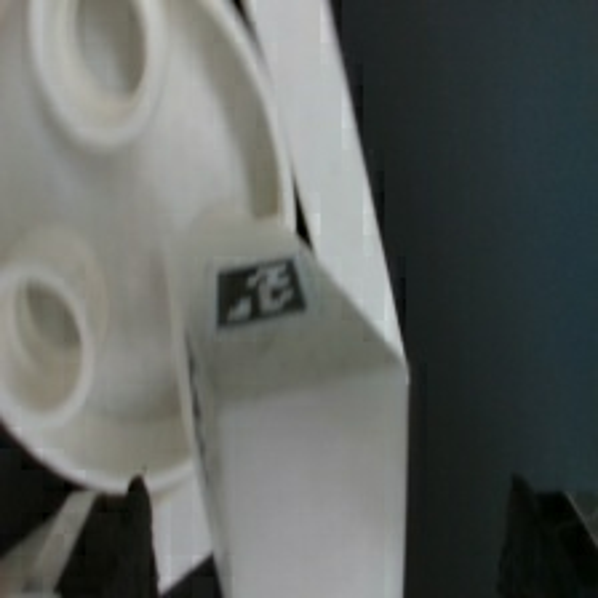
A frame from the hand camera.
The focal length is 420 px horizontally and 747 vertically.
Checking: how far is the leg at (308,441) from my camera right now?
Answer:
7.7 cm or so.
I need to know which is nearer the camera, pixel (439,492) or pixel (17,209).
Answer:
Pixel (17,209) sits closer.
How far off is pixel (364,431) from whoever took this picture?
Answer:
The camera is 7.9 cm from pixel (364,431).
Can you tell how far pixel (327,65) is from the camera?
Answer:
It's 12.3 cm away.
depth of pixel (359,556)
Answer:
8.5 cm from the camera.
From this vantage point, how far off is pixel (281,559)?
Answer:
Around 8.2 cm.
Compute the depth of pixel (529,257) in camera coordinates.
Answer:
Roughly 18.6 cm.
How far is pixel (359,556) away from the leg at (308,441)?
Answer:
About 2.0 cm, straight-line.
